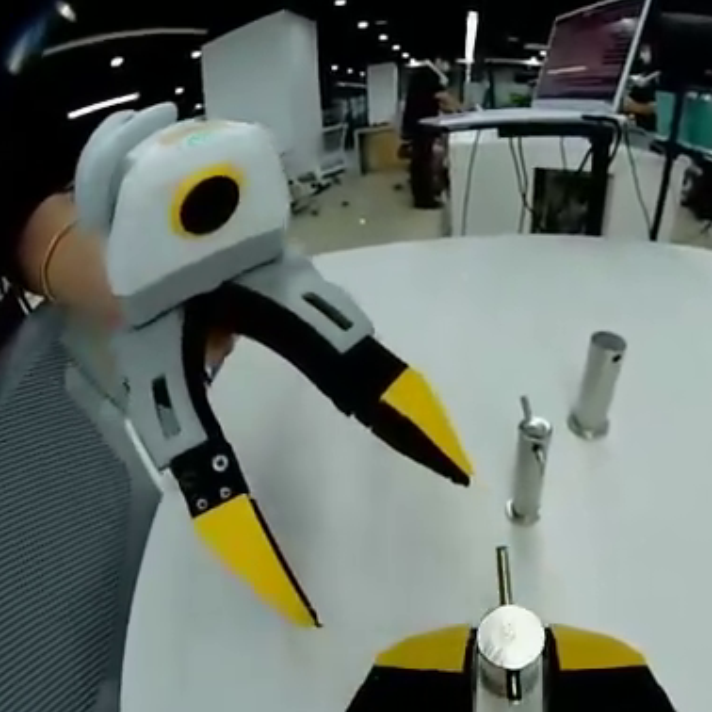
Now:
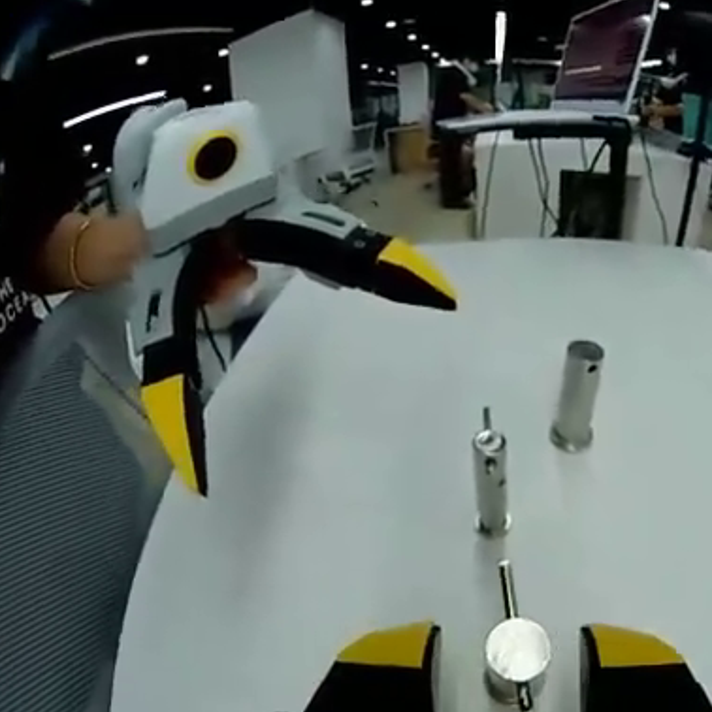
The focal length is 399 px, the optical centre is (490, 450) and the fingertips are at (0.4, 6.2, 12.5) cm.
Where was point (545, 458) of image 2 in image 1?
[566, 445]
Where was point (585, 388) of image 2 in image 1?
[606, 378]
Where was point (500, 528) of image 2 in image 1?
[532, 514]
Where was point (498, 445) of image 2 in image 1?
[546, 432]
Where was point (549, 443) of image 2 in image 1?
[568, 431]
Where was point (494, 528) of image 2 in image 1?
[526, 514]
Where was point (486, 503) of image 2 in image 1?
[522, 489]
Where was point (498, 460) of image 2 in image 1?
[544, 446]
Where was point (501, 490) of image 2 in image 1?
[541, 476]
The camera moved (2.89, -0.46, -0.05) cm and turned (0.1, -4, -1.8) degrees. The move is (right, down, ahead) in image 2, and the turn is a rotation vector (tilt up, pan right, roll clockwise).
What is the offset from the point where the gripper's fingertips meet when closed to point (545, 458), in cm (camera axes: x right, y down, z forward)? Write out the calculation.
Match in image 1: (566, 445)
Lens distortion: small
With the camera's turn undone = (566, 445) rotated by (-0.1, 4, 1.8) degrees = (595, 448)
Disparity in x = 595 - 545 = 50 px
Pixels from centre = 595 - 490 = 105 px
Depth = (focal length × move right - pixels from centre × move ahead) / disparity = (399 × 2.89 - 105 × (-0.05)) / 50 = (1153.11 - (-5.25)) / 50 = 1158.36 / 50 = 23.2 cm
Right of the camera = (x - centre x) × depth / focal length = (545 - 490) × 23.2 / 399 = 3.2 cm
Down from the camera = (y - centre y) × depth / focal length = (458 - 450) × 23.2 / 399 = 0.5 cm
From the fingertips = (right, down, depth) - fingertips = (3.2, 0.5, 23.2) - (0.4, 6.2, 12.5) = (2.8, -5.7, 10.7) cm
Between the fingers? no
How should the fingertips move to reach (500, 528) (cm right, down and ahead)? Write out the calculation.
Match in image 1: (532, 514)
Lens distortion: small
With the camera's turn undone = (532, 514) rotated by (-0.1, 4, 1.8) degrees = (558, 517)
Disparity in x = 558 - 500 = 58 px
Pixels from centre = 558 - 490 = 68 px
Depth = (focal length × move right - pixels from centre × move ahead) / disparity = (399 × 2.89 - 68 × (-0.05)) / 58 = (1153.11 - (-3.4)) / 58 = 1156.51 / 58 = 19.9 cm
Right of the camera = (x - centre x) × depth / focal length = (500 - 490) × 19.9 / 399 = 0.5 cm
Down from the camera = (y - centre y) × depth / focal length = (528 - 450) × 19.9 / 399 = 3.9 cm
From the fingertips = (right, down, depth) - fingertips = (0.5, 3.9, 19.9) - (0.4, 6.2, 12.5) = (0.1, -2.3, 7.4) cm
Between the fingers? no
